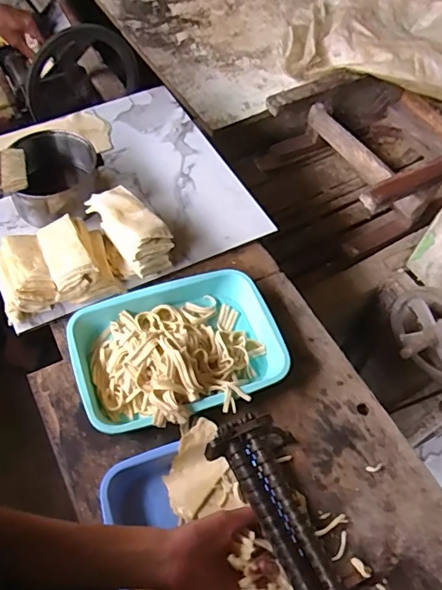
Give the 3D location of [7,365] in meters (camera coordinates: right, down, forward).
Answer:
(-0.717, 0.239, 1.573)

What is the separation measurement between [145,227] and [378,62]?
1.015 meters

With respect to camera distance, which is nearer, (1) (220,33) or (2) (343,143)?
(2) (343,143)

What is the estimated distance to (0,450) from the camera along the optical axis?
158.6cm

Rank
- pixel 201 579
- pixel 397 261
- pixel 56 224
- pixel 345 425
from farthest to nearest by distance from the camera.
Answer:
pixel 397 261
pixel 56 224
pixel 345 425
pixel 201 579

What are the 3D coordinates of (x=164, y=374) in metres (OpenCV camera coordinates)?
(-0.081, 0.115, 0.685)

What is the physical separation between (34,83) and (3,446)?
1140 millimetres

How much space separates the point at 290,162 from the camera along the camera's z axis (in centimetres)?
156.1

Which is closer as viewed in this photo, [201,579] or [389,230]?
[201,579]

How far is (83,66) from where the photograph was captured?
114.8 centimetres

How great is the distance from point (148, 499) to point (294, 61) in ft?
4.452

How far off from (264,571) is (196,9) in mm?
1740

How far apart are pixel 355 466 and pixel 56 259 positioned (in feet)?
1.782

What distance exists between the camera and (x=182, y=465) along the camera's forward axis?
64.7 centimetres

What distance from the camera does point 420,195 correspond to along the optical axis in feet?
4.286

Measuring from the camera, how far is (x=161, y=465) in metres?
0.655

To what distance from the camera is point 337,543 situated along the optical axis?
62.1cm

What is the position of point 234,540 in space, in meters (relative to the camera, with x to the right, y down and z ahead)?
(0.013, 0.243, 0.462)

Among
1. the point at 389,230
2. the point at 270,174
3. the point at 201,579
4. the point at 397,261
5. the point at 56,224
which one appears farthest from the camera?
the point at 270,174

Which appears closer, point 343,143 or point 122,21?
point 343,143

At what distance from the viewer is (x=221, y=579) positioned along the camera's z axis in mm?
446

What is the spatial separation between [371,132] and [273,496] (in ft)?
4.899

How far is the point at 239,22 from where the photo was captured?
5.516 feet
